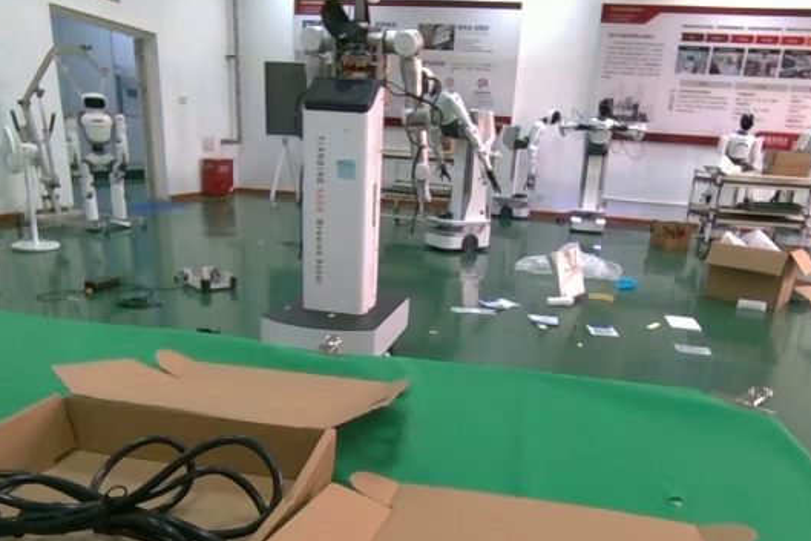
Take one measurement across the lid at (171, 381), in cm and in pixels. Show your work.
Actual size ~ 31.0 cm
Edge pixels: (56, 367), (377, 407)
Size in the image = sqrt((377 - 56)**2 + (407 - 367)**2) = 323 px
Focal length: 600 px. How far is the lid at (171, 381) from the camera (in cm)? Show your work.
Depth = focal length * actual size / size in the image = 600 * 31.0 / 323 = 57.6 cm
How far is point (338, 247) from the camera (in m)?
2.594
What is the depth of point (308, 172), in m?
2.492
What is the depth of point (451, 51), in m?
6.488
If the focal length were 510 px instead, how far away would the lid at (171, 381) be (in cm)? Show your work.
Depth = focal length * actual size / size in the image = 510 * 31.0 / 323 = 48.9 cm
